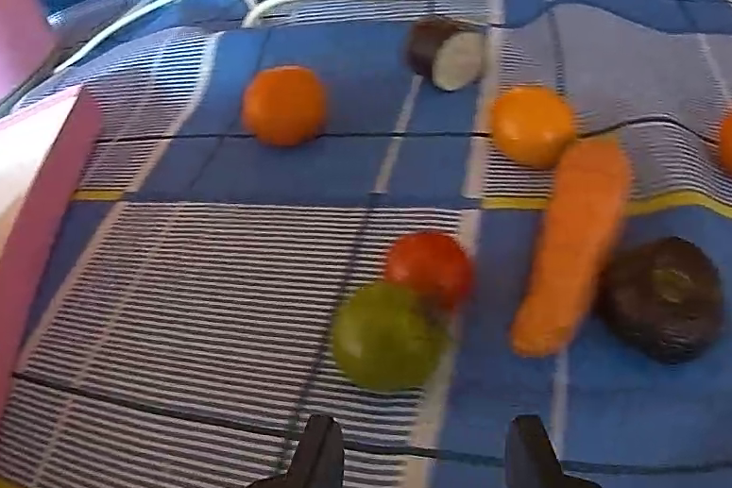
Operator: If a plate must go to the left of both the dark brown cut beet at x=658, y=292 and the green tomato at x=385, y=343 in the image, which one must it go beside, the dark brown cut beet or the green tomato at x=385, y=343? Answer in JSON.
Robot: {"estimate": "the green tomato"}
Operator: Suppose someone pokes the dark brown cut beet so it slides left in the picture; does it go away from the centre or toward the centre of the frame? Answer in JSON.
Robot: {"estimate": "toward the centre"}
Operator: Looking at this photo, which side of the green tomato at x=385, y=343 holds the carrot, right or left? Answer in JSON.
Robot: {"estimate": "right"}
